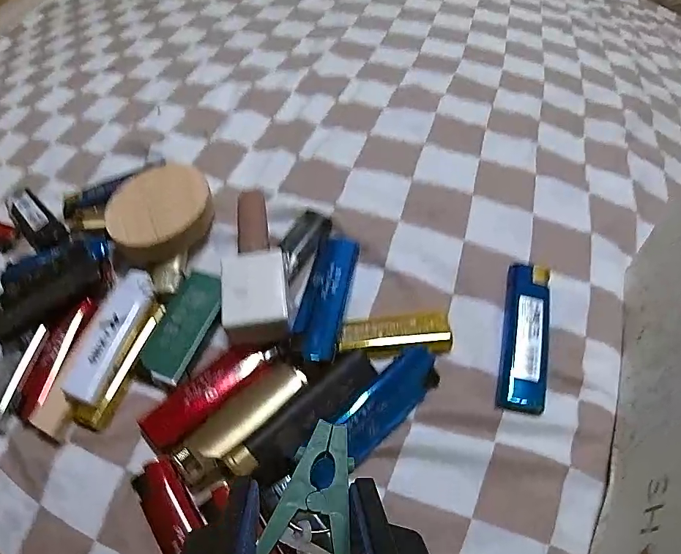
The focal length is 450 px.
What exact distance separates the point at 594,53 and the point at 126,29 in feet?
1.804

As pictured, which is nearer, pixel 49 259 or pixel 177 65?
pixel 49 259

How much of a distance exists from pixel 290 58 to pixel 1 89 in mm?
362

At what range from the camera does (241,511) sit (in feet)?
0.301

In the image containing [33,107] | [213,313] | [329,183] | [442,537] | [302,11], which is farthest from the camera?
[302,11]

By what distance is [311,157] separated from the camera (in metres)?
0.303

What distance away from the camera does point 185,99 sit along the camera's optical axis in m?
0.365

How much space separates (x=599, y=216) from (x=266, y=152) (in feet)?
0.752

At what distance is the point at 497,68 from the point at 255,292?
0.325 meters

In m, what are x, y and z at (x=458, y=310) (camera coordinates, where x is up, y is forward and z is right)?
(-0.016, 0.230, 0.061)

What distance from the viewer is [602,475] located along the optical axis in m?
0.176

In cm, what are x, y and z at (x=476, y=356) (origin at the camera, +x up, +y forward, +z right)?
(-3.7, 21.5, 6.7)

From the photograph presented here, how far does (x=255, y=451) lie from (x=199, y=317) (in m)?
0.079

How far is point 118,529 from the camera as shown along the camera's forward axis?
16.3 cm

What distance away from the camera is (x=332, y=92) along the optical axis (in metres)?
0.352

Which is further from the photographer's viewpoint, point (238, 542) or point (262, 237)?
point (262, 237)

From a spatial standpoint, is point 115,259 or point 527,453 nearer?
point 527,453

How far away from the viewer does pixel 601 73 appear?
15.26 inches

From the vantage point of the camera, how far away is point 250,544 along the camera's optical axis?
85 millimetres

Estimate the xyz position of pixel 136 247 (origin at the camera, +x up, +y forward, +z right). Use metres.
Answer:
(0.021, 0.238, -0.113)

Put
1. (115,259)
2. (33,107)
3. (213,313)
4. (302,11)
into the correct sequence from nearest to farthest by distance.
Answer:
(213,313), (115,259), (33,107), (302,11)

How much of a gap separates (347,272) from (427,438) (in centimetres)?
9.4

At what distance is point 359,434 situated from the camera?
184 millimetres
